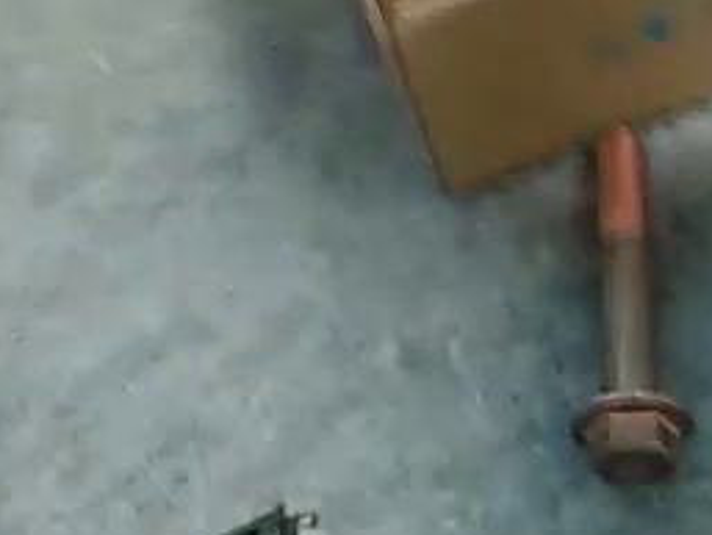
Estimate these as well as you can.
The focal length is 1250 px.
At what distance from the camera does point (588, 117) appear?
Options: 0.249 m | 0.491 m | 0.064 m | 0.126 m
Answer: 0.249 m
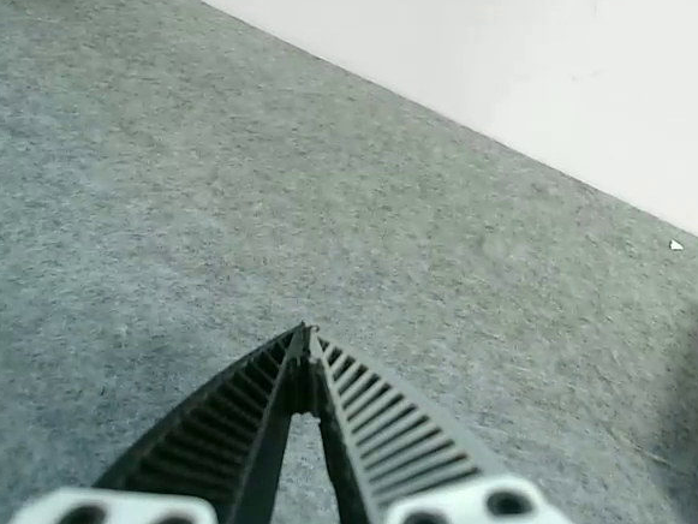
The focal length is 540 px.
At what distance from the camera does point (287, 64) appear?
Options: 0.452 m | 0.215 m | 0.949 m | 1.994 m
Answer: 0.452 m
